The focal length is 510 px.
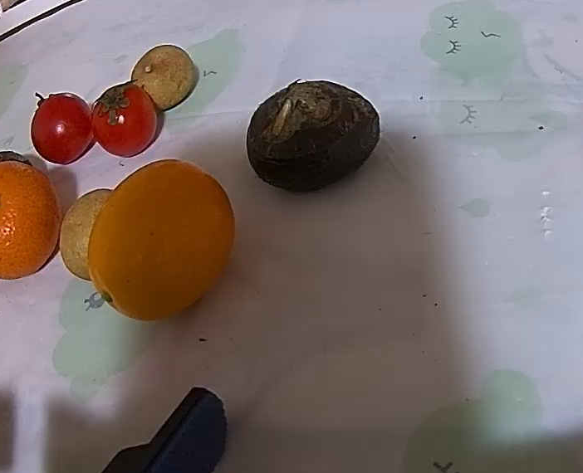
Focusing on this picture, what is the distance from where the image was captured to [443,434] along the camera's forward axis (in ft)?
0.342

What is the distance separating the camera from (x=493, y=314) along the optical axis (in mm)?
119

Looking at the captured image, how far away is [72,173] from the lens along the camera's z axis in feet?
0.651

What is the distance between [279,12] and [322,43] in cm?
4.4

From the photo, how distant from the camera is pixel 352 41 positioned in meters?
0.211

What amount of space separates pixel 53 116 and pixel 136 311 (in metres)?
0.109

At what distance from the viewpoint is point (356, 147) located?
0.150m

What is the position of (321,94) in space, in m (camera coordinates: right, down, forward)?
(0.008, -0.044, 0.154)

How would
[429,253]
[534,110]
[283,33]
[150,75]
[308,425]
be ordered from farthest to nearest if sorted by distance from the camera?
[283,33] > [150,75] > [534,110] > [429,253] > [308,425]

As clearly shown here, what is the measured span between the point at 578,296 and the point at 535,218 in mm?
28

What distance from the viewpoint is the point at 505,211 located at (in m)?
0.137

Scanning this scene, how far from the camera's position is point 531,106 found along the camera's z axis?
16.3cm

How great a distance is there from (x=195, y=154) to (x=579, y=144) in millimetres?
134

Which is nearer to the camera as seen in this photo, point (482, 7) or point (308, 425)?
point (308, 425)

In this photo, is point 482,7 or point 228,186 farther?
point 482,7

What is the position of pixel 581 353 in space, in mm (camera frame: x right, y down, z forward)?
(68, 29, 106)

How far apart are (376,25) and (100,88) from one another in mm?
138

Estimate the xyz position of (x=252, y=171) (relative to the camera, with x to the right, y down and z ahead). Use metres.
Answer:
(-0.013, -0.022, 0.172)

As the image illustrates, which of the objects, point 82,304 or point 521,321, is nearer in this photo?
point 521,321

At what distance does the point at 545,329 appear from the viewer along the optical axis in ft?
0.369

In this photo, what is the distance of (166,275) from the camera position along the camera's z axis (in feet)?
0.409

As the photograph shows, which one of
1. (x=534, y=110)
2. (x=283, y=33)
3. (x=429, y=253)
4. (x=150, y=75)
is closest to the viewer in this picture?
(x=429, y=253)

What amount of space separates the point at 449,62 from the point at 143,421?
167mm
